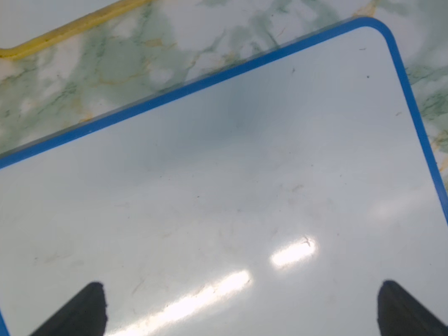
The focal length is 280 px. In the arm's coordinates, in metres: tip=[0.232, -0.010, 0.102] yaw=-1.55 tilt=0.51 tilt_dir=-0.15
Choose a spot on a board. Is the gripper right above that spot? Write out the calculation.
Board: pixel (242, 201)
Where the gripper would land: (218, 225)
Error right in the picture ≈ 0.015 m
Error up in the picture ≈ 0.015 m
Picture right, in the arm's axes = (cos(yaw), sin(yaw)) = (cos(-1.55), sin(-1.55)) = (0.021, -1.000)
Picture up, in the arm's axes = (-sin(yaw), cos(yaw)) = (1.000, 0.021)
Move = error right × picture right + error up × picture up = 0.015 × (0.021, -1.000) + 0.015 × (1.000, 0.021) = (0.015, -0.015) m
Goal = tip + move = (0.232, -0.010) + (0.015, -0.015) = (0.247, -0.025) m
Length of the move = √(0.015² + (-0.015)²) = 0.021 m
Lined up (within 0.02 m)? 0.021 ≥ 0.02, so no
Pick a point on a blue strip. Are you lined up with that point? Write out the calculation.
Blue strip: pixel (363, 22)
Where the gripper would land: (218, 225)
Error right in the picture ≈ 0.099 m
Error up in the picture ≈ 0.130 m
Picture right, in the arm's axes = (cos(yaw), sin(yaw)) = (cos(-1.55), sin(-1.55)) = (0.021, -1.000)
Picture up, in the arm's axes = (-sin(yaw), cos(yaw)) = (1.000, 0.021)
Move = error right × picture right + error up × picture up = 0.099 × (0.021, -1.000) + 0.130 × (1.000, 0.021) = (0.132, -0.096) m
Goal = tip + move = (0.232, -0.010) + (0.132, -0.096) = (0.364, -0.106) m
Length of the move = √(0.132² + (-0.096)²) = 0.163 m
Lined up (within 0.02 m)? 0.163 ≥ 0.02, so no
